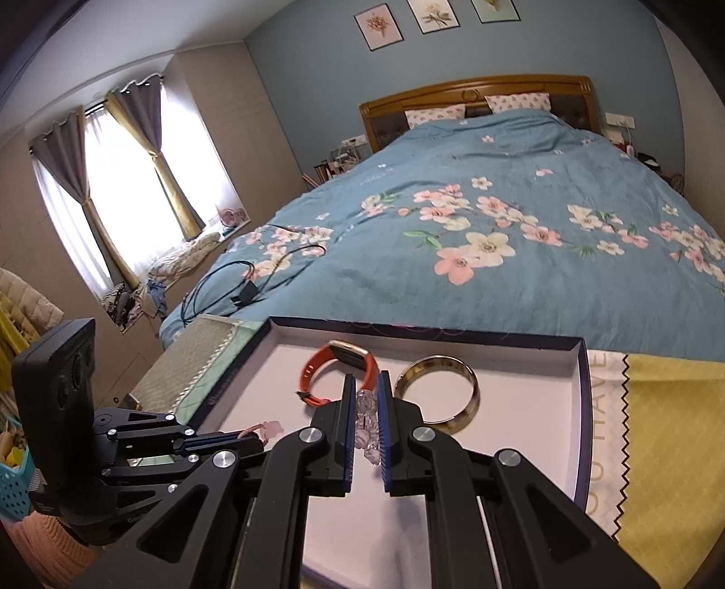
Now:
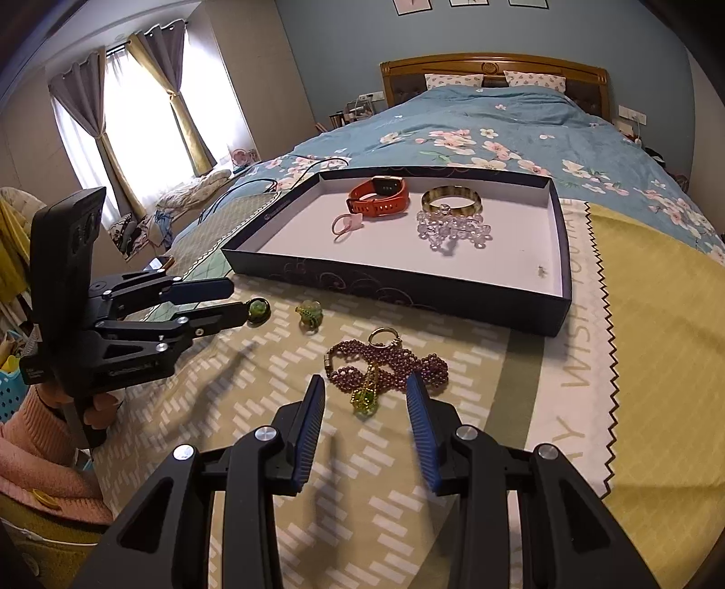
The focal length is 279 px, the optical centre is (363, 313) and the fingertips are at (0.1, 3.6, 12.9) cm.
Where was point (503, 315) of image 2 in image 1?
out of view
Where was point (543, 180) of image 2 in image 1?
[568, 339]
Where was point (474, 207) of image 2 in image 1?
[467, 412]
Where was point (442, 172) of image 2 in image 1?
[425, 332]
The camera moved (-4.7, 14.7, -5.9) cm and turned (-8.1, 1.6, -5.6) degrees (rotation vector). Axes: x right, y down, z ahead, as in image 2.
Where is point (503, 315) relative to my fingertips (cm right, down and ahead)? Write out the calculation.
Match in image 1: out of view, so can't triangulate
Estimated depth ~ 14.7 cm
Right of the camera ~ 8.0 cm
Down from the camera ~ 0.1 cm
From the fingertips = (right, down, depth) - fingertips = (8.0, 0.1, 14.7) - (0.1, 3.6, 12.9) = (7.9, -3.5, 1.8) cm
If I closed now, would that point be between the fingertips? no
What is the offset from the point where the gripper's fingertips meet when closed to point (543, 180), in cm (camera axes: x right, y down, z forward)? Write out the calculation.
Match in image 1: (568, 339)
Lens distortion: too large to triangulate
Estimated depth ~ 21.9 cm
Right of the camera ~ 18.4 cm
Down from the camera ~ -13.7 cm
From the fingertips = (right, down, depth) - fingertips = (18.4, -13.7, 21.9) - (0.1, 3.6, 12.9) = (18.3, -17.3, 9.0) cm
If I closed now, would that point be between the fingertips? no
